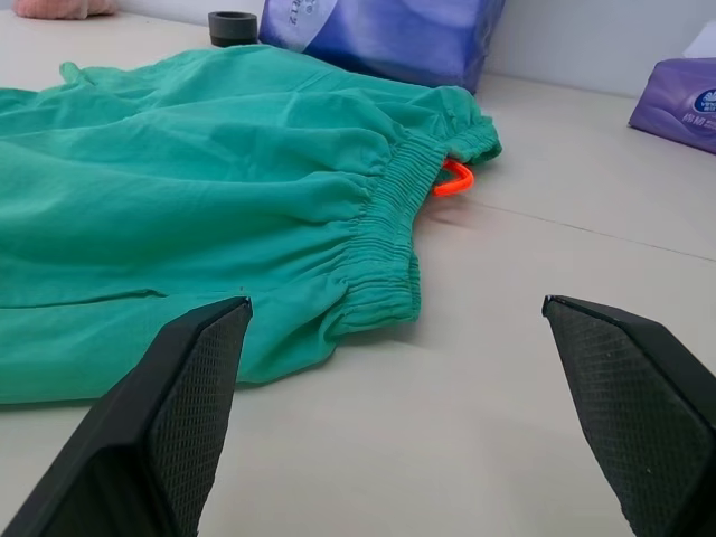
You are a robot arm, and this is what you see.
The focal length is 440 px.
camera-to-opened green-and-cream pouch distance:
Not in frame
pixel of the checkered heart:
Not in frame
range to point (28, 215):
17 cm
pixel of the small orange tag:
(452, 176)
